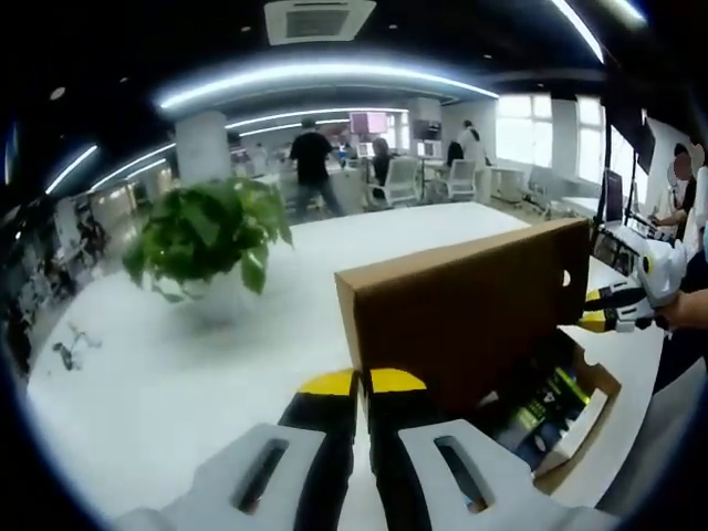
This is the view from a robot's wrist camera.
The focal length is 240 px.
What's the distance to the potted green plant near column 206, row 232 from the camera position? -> 10.8 inches
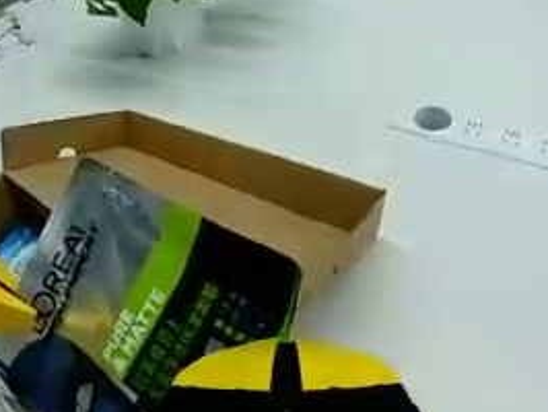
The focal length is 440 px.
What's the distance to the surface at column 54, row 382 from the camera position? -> 6.7 inches
